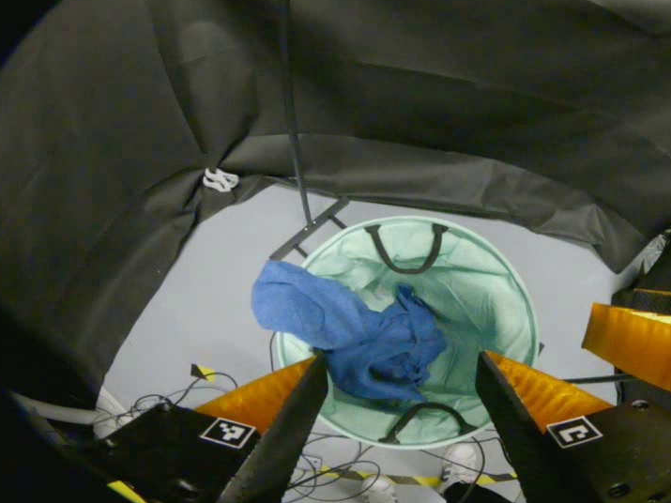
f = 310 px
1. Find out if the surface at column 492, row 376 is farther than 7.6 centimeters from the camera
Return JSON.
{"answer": true}
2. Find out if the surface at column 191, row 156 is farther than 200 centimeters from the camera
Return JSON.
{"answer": false}
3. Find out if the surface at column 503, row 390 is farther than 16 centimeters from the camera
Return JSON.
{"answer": false}
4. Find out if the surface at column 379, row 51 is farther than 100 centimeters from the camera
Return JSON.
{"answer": false}
